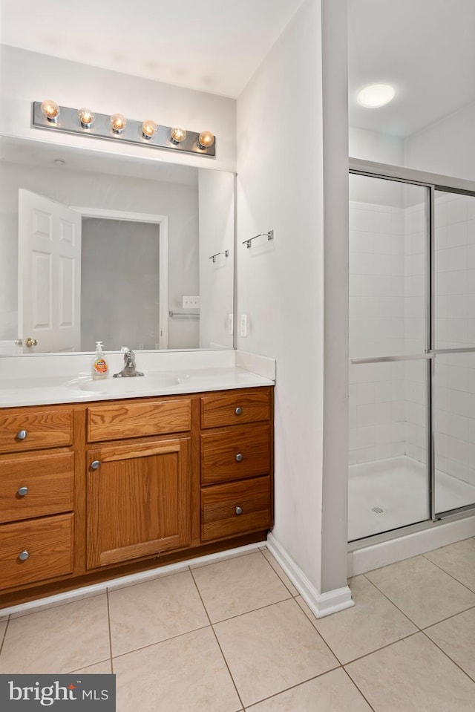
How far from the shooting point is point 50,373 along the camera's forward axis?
196cm

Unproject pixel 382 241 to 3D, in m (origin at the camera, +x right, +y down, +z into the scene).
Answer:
(0.91, -0.71, 2.38)

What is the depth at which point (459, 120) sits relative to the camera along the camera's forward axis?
2371 mm

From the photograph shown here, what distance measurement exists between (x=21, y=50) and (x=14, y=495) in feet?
6.84

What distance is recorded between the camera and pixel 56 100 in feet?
6.37

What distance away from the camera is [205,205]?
2.29 meters

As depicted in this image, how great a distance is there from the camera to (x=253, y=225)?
6.89 ft

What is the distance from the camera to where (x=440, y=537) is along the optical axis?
195 cm

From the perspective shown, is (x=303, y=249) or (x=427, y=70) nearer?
(x=303, y=249)

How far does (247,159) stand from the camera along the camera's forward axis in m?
2.17

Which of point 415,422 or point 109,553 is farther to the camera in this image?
point 415,422

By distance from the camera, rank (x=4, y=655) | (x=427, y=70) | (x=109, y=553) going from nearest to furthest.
(x=4, y=655), (x=109, y=553), (x=427, y=70)

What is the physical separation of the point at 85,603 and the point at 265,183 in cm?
209

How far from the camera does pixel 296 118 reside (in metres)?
1.64

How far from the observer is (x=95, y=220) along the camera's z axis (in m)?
2.05

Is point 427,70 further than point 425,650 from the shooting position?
Yes

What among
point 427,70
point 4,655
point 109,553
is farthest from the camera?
point 427,70

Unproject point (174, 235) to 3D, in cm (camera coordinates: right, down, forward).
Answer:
(-37, -70, 223)

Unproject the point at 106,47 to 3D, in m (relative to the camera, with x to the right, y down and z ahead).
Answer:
(-0.64, -1.52, 1.87)

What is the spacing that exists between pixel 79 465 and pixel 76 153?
5.19ft

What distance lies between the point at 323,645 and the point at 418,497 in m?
1.05

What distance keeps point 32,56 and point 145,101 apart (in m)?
0.56

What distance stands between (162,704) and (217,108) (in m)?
2.76
